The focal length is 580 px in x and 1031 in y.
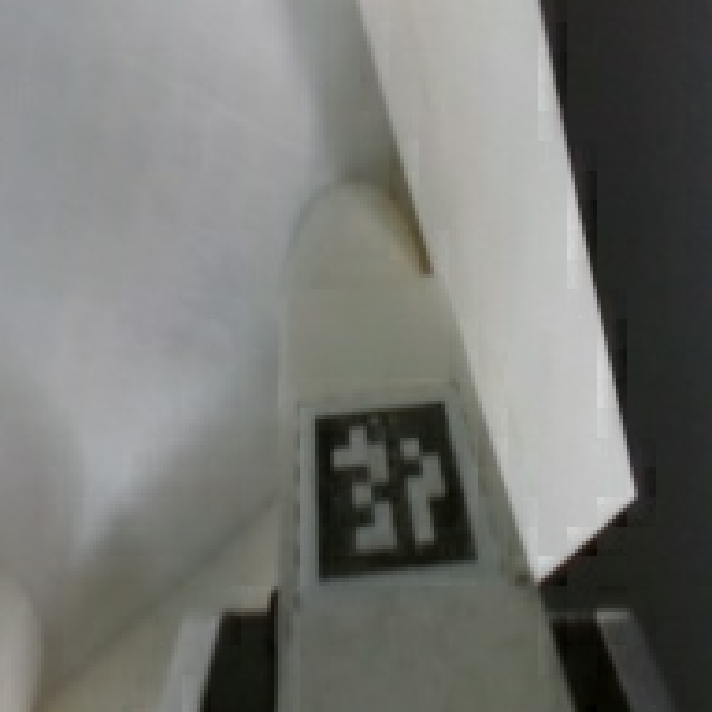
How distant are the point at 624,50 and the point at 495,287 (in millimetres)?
49

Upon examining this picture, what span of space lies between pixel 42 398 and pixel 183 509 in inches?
1.45

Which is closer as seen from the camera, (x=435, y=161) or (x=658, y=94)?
(x=435, y=161)

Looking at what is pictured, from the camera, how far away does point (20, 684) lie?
152mm

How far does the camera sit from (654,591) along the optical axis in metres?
0.18

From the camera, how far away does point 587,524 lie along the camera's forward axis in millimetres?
132

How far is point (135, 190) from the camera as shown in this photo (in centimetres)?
13.2

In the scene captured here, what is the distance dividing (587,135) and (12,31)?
126 mm

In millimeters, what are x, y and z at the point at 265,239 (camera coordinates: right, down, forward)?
(-21, -15, 137)

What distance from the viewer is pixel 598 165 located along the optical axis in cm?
13.9

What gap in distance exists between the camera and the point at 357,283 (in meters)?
0.10

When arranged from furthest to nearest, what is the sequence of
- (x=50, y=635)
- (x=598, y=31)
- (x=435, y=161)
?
(x=50, y=635) > (x=598, y=31) > (x=435, y=161)

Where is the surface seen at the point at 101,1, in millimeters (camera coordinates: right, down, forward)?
(-52, -41, 121)

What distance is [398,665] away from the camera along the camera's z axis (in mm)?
63

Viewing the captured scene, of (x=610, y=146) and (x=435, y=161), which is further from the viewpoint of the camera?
(x=610, y=146)

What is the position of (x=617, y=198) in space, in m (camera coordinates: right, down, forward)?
(0.064, -0.022, 0.141)

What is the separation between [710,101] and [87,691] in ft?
0.58

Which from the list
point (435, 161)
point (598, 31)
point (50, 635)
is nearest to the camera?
point (435, 161)

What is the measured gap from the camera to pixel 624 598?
178mm

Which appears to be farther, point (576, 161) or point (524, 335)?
point (576, 161)

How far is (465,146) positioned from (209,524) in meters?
0.09

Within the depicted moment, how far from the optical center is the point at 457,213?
0.359 ft

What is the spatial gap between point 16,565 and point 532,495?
0.13 meters
